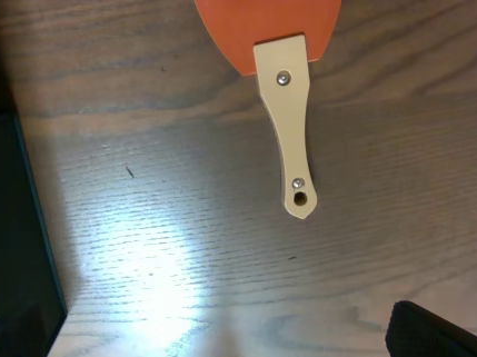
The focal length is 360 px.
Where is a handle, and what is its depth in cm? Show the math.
Location: (279, 55)
Edge pixels: (278, 40), (303, 218)
Size in the image = √((303 - 278)² + (218 - 40)²) = 180 px
Real size ≈ 12.7 cm
Distance from the camera = focal length × real size / size in the image = 360 × 12.7 / 180 = 25.4 cm
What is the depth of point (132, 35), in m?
0.241
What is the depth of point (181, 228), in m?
0.293
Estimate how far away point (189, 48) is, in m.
0.245
